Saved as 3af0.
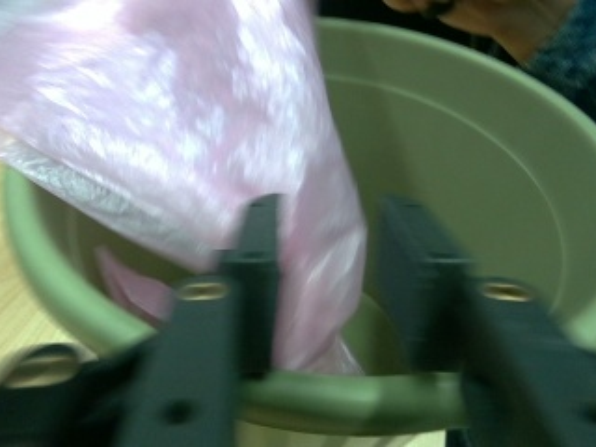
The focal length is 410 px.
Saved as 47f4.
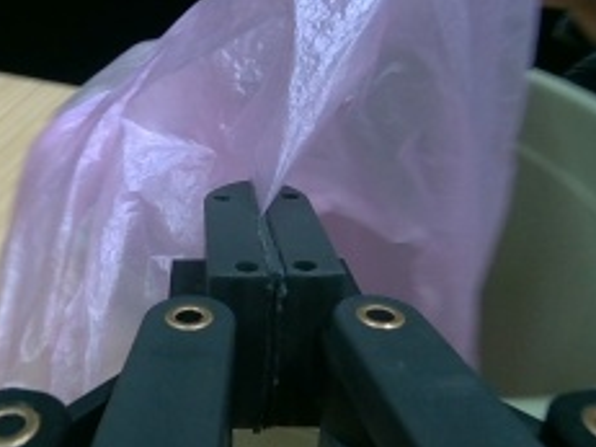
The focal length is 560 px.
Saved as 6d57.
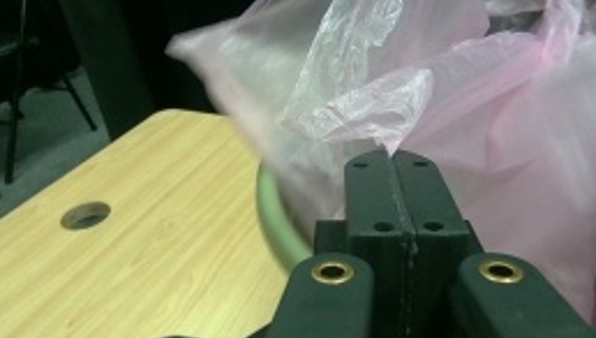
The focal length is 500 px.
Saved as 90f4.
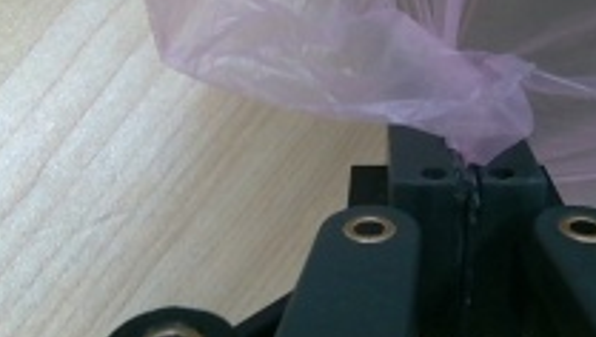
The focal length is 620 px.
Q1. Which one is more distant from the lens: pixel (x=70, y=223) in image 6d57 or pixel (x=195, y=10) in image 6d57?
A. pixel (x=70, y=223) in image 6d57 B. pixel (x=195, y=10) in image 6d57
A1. B

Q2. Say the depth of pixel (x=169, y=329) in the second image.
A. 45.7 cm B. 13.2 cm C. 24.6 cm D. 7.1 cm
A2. D

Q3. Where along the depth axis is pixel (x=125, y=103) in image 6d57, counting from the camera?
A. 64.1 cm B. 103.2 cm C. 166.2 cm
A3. C

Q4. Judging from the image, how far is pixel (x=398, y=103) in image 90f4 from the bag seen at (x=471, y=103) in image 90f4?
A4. 1.4 cm

